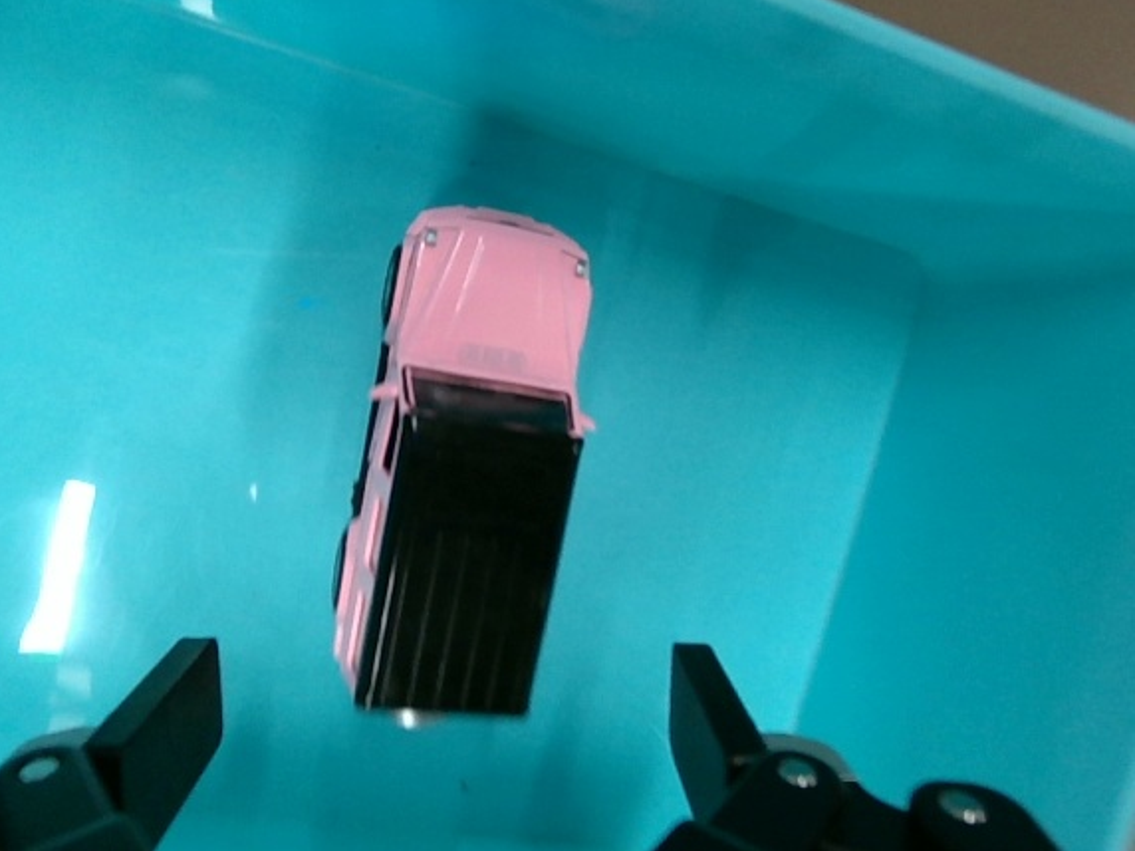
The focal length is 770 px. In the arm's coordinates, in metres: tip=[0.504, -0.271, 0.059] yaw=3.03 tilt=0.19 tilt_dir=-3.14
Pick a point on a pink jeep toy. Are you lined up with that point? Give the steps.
Pink jeep toy: pixel (467, 469)
Spot straight below the gripper: (446, 634)
Gap right in the picture ≈ 0.005 m
Gap up in the picture ≈ 0.039 m
Picture right, in the arm's axes = (cos(yaw), sin(yaw)) = (cos(3.03), sin(3.03)) = (-0.994, 0.111)
Picture up, in the arm's axes = (-sin(yaw), cos(yaw)) = (-0.111, -0.994)
Move = gap right × picture right + gap up × picture up = 0.005 × (-0.994, 0.111) + 0.039 × (-0.111, -0.994) = (-0.009, -0.038) m
Target = tip + move = (0.504, -0.271) + (-0.009, -0.038) = (0.495, -0.309) m
Length of the move = √((-0.009)² + (-0.038)²) = 0.039 m
Lined up (within 0.02 m)? 0.039 ≥ 0.02, so no
